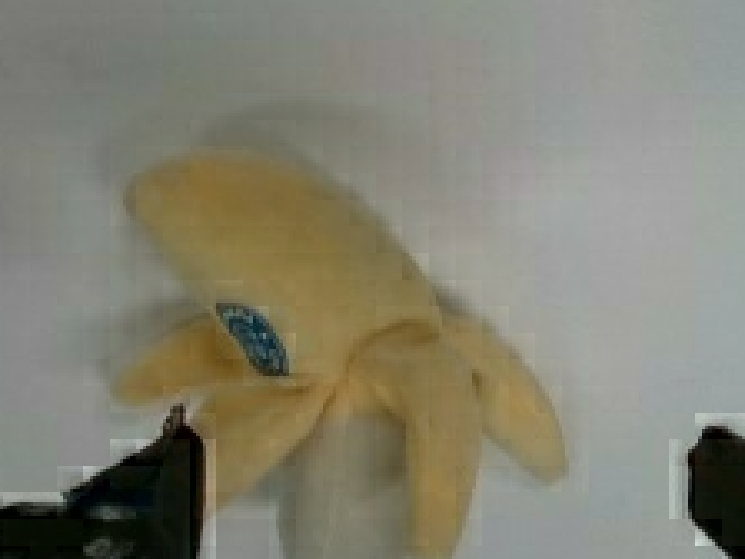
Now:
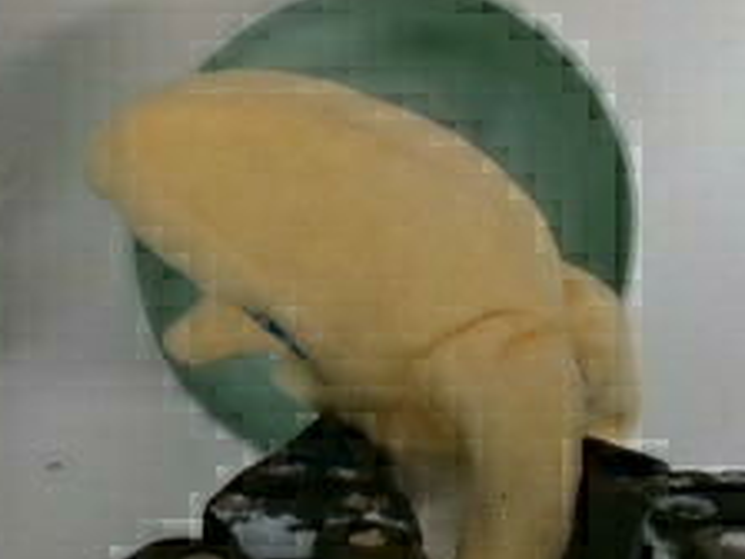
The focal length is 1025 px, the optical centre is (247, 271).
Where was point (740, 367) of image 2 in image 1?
out of view
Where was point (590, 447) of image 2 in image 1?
on the gripper
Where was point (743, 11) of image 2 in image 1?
out of view
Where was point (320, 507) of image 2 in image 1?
on the gripper
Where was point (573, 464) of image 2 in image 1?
moved
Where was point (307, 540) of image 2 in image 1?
on the gripper
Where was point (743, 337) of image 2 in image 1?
out of view
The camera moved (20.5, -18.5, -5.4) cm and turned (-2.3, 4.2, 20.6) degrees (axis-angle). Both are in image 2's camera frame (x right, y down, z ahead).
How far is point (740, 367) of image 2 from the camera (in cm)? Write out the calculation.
Same point in image 1: out of view, so can't triangulate
Depth by eye ≈ 30.5 cm
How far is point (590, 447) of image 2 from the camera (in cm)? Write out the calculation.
Same point in image 1: it moves with the camera, so can't triangulate
Depth by eye ≈ 15.0 cm
